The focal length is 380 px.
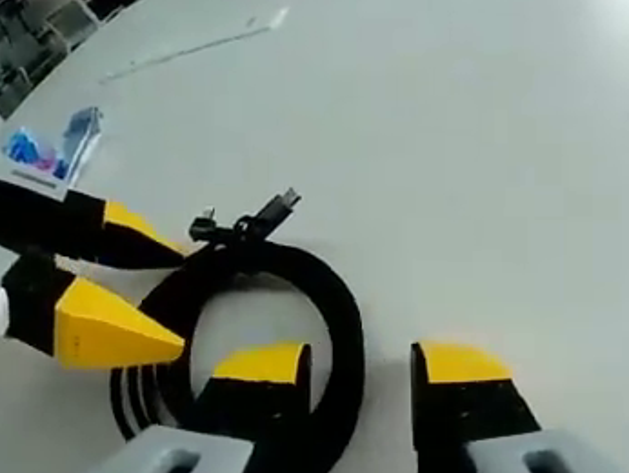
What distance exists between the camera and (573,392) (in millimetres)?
102

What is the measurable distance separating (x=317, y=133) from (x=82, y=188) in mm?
218

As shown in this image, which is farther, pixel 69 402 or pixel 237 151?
pixel 237 151

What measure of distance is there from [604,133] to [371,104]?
0.464 ft

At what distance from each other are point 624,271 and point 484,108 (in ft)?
0.40

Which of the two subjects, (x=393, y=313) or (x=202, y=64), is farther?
(x=202, y=64)

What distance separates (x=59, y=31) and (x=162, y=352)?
3617 mm

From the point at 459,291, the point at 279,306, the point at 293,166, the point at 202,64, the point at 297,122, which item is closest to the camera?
the point at 459,291

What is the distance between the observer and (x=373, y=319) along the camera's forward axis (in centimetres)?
14.7

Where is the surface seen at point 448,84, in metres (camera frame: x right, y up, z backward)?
(0.083, 0.094, -0.216)

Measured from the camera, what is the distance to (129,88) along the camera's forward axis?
0.41m

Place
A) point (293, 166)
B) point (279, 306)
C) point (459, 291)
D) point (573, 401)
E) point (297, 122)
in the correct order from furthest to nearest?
point (297, 122), point (293, 166), point (279, 306), point (459, 291), point (573, 401)

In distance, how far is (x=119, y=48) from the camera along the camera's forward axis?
0.58 m

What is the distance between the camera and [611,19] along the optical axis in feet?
0.67

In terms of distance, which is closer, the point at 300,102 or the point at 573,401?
the point at 573,401

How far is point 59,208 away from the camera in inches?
6.12

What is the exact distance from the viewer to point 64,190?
0.539 ft

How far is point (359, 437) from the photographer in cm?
12.2

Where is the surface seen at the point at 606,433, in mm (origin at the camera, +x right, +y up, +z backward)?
(93, -73, -88)

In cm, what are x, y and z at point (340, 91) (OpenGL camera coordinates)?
(1.7, 9.8, -24.7)

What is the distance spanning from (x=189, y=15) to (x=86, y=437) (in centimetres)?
60.5

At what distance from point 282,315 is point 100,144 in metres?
0.29

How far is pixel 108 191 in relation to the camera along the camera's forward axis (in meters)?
0.27
